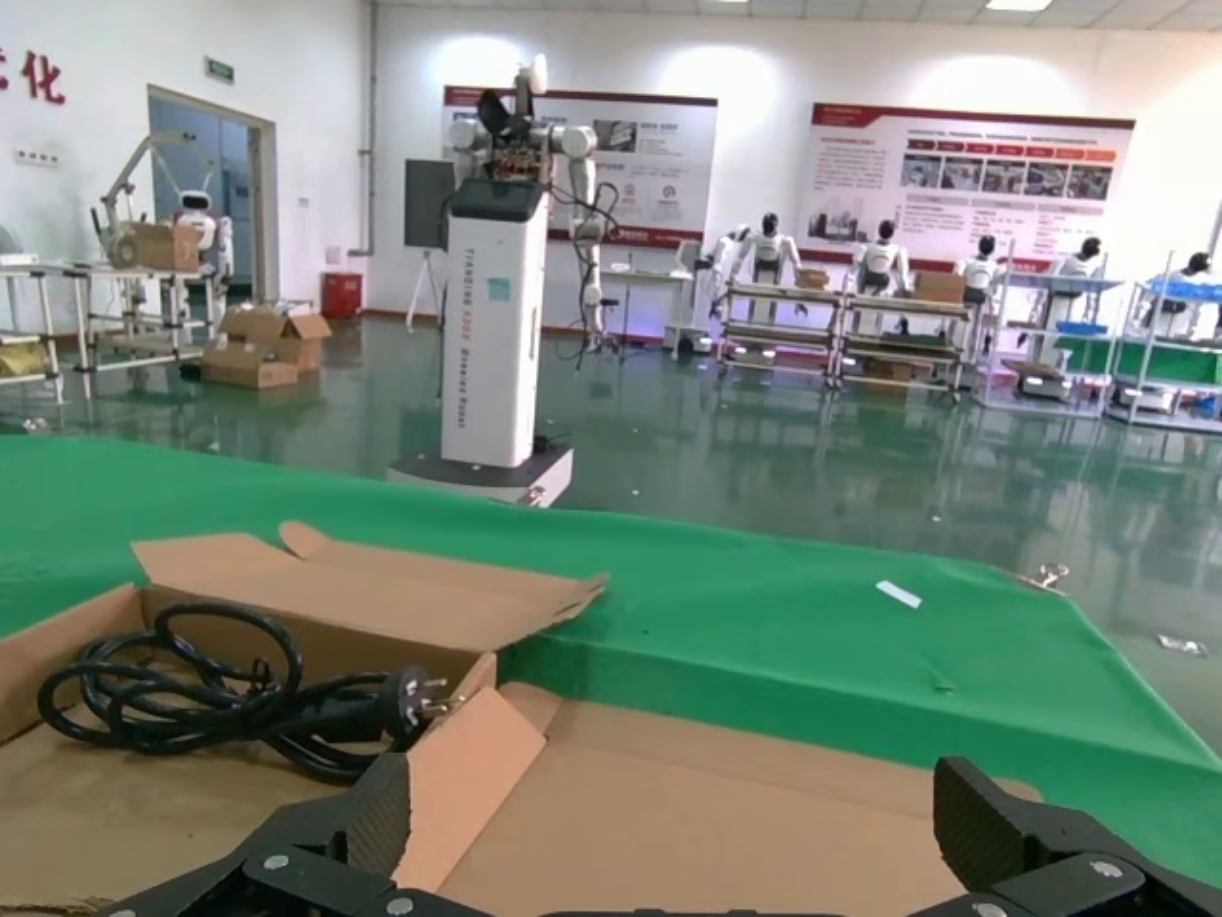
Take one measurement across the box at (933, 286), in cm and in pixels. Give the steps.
True size ~ 36.4 cm
Opposite edges: (914, 284), (964, 290)
Apparent size = sqrt((964 - 914)**2 + (290 - 284)**2) = 50 px
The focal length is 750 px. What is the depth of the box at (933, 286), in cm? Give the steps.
Distance = focal length * true size / apparent size = 750 * 36.4 / 50 = 546.0 cm
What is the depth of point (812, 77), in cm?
603.7
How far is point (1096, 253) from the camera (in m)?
5.697
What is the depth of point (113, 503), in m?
0.743
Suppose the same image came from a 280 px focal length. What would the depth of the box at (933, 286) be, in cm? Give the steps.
Distance = focal length * true size / apparent size = 280 * 36.4 / 50 = 203.8 cm
